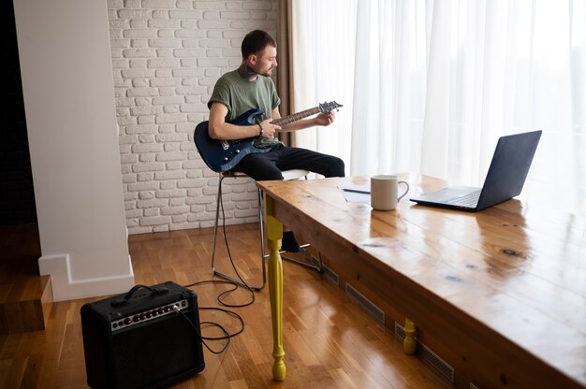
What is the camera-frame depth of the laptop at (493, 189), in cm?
160.0
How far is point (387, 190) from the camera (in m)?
1.60
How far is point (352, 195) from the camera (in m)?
1.86
